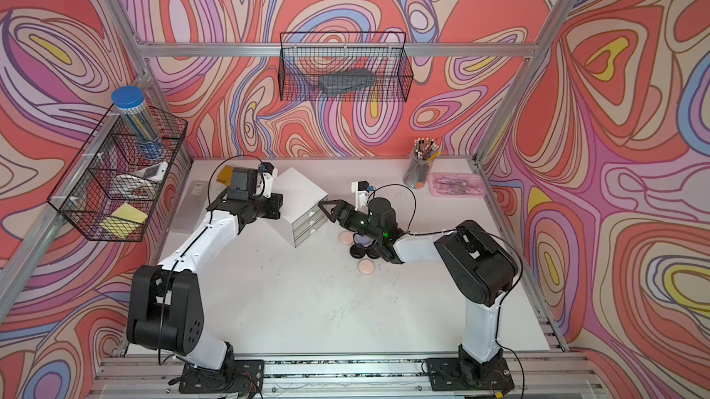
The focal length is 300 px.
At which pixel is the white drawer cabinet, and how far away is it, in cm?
(300, 215), 88.6 cm
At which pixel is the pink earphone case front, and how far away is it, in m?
(364, 264), 0.928 m
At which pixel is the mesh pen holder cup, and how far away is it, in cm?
(418, 171), 108.7 cm
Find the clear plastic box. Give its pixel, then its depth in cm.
(196, 194), 108.3 cm
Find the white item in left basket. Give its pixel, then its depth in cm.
(159, 171), 74.1 cm
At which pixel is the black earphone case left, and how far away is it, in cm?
(357, 251), 95.2 cm
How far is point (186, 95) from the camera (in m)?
1.04
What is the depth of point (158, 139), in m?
0.83
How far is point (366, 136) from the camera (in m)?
1.19
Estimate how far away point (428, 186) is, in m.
1.13
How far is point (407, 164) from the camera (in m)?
1.12
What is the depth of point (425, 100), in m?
1.08
